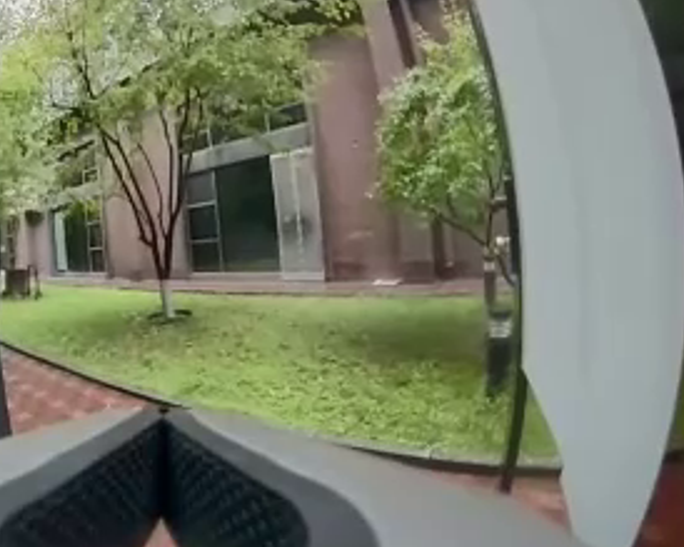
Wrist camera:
depth from camera for the spot at pixel 353,410
Answer in feet. Answer in JSON.
=> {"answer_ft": 7.9}
depth from camera for the spot at pixel 353,395
Answer in feet. Answer in JSON.
=> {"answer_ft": 8.5}
depth from camera for the spot at pixel 398,403
Answer in feet. Answer in JSON.
=> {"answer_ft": 8.1}
depth from camera for the spot at pixel 243,373
Answer in feet. Answer in JSON.
=> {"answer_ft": 9.7}
